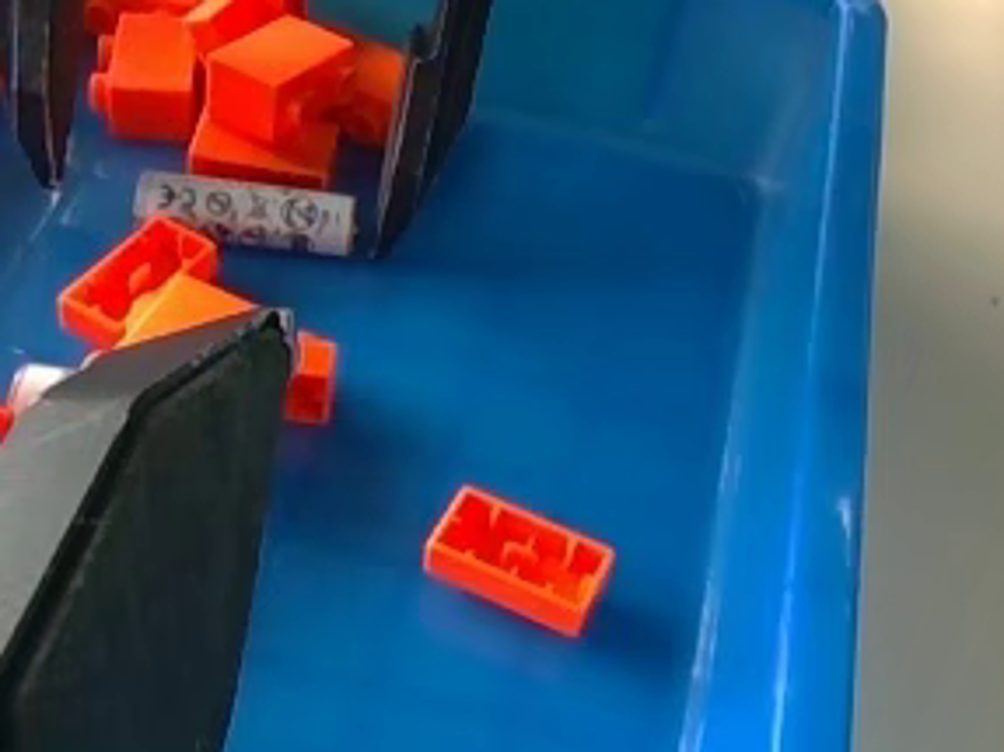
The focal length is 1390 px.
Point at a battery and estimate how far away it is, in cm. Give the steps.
Pixel: (243, 208)
Endpoints: (138, 199), (353, 227)
Size in the image = √((353 − 138)² + (227 − 199)²) = 217 px
Actual size ≈ 4.5 cm
Depth = focal length × actual size ÷ size in the image = 1390 × 4.5 ÷ 217 = 28.8 cm
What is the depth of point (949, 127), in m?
0.400
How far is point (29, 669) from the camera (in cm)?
6.2
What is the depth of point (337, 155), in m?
0.323
